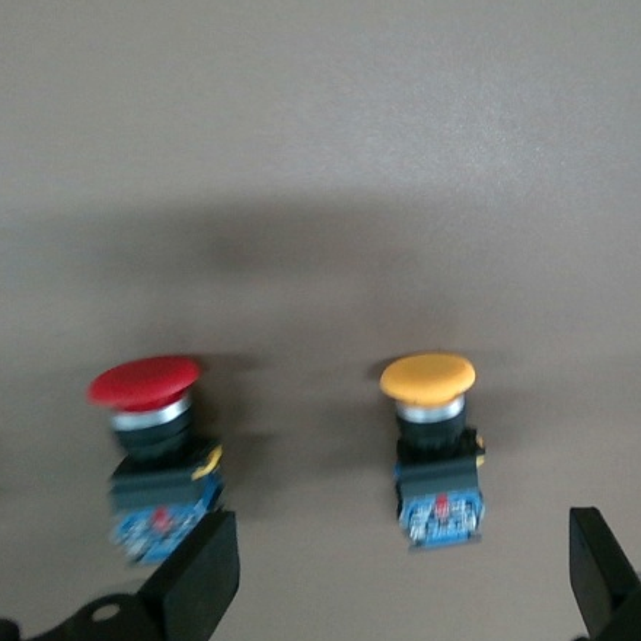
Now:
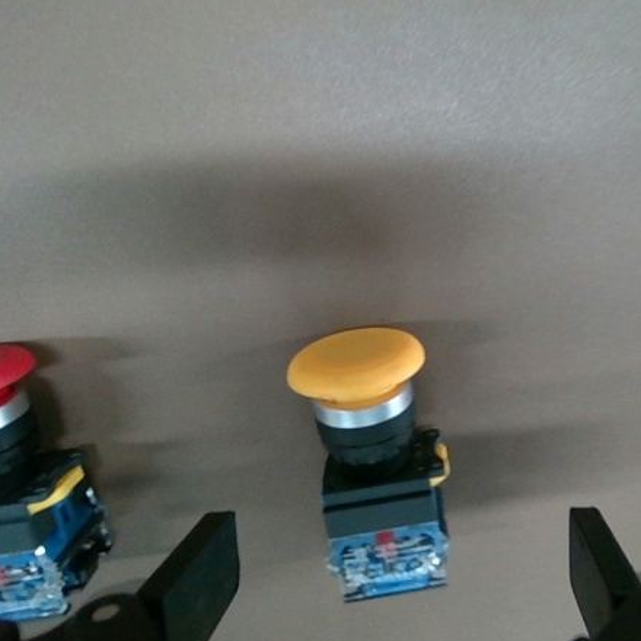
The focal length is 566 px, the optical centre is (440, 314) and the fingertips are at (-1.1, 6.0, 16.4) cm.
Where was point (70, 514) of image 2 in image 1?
[210, 483]
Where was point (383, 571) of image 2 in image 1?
[438, 529]
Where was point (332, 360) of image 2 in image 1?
[410, 374]
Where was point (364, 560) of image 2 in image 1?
[426, 518]
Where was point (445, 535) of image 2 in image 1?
[481, 502]
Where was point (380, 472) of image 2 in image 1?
[442, 454]
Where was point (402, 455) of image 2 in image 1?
[456, 443]
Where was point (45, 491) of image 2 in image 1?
[202, 464]
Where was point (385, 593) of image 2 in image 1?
[437, 546]
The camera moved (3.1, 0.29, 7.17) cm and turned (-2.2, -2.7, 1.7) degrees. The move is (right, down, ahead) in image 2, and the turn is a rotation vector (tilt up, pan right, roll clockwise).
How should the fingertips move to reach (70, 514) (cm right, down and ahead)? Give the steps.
Same point in image 1: (210, 483)
Lens distortion: small
Corrected for the turn = (210, 483) rotated by (2.2, 2.7, -1.7) degrees = (247, 463)
Shift in x = 247 - 70 = 177 px
Pixels from centre = 247 - 440 = -193 px
Depth = (focal length · move right - pixels from centre · move ahead) / shift = (566 · 3.1 - (-193) · 7.17) / 177 = (1754.6 - (-1383.81)) / 177 = 3138.41 / 177 = 17.7 cm
Right of the camera ≈ -11.7 cm
Down from the camera ≈ 6.4 cm
Offset = (right, down, depth) - fingertips = (-11.7, 6.4, 17.7) - (-1.1, 6.0, 16.4) = (-10.6, 0.4, 1.3) cm
Between the fingers? no
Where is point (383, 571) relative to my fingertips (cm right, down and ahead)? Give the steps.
Same point in image 1: (438, 529)
Lens distortion: small
Corrected for the turn = (438, 529) rotated by (2.2, 2.7, -1.7) degrees = (471, 504)
Shift in x = 471 - 383 = 88 px
Pixels from centre = 471 - 440 = 31 px
Depth = (focal length · move right - pixels from centre · move ahead) / shift = (566 · 3.1 - 31 · 7.17) / 88 = (1754.6 - 222.27) / 88 = 1532.33 / 88 = 17.4 cm
Right of the camera = (x - centre x) · depth / focal length = (383 - 440) · 17.4 / 566 = -1.8 cm
Down from the camera = (y - centre y) · depth / focal length = (571 - 314) · 17.4 / 566 = 7.9 cm
Offset = (right, down, depth) - fingertips = (-1.8, 7.9, 17.4) - (-1.1, 6.0, 16.4) = (-0.7, 1.9, 1.0) cm
Between the fingers? no
